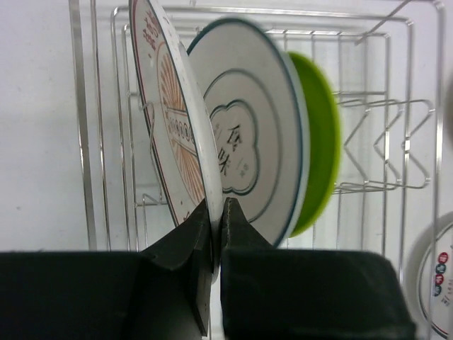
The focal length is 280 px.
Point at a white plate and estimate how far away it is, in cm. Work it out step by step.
Location: (249, 83)
Edges: (231, 18), (286, 236)
Size in pixels = sqrt((286 - 231)^2 + (236 - 18)^2) = 225 px
True size: about 12.4 cm
Depth = focal length * true size / size in pixels = 280 * 12.4 / 225 = 15.4 cm
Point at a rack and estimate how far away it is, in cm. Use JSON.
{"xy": [312, 32], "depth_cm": 30.2}
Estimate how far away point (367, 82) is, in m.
0.318
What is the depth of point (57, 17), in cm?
26.7
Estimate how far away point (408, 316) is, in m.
0.030
